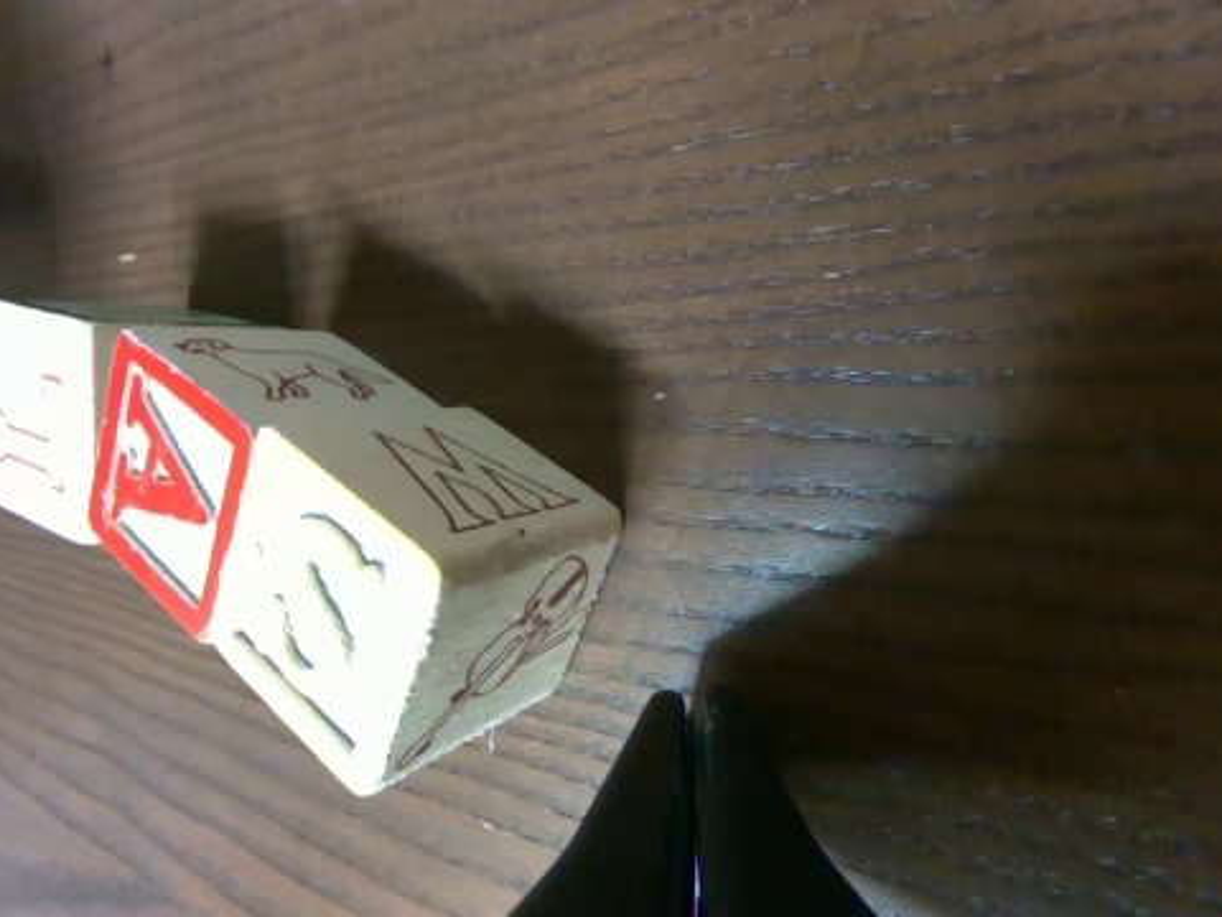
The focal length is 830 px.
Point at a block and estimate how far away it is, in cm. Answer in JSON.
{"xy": [344, 526], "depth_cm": 8.3}
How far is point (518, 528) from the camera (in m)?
0.088
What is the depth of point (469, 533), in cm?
8.3
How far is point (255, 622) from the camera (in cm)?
9.4
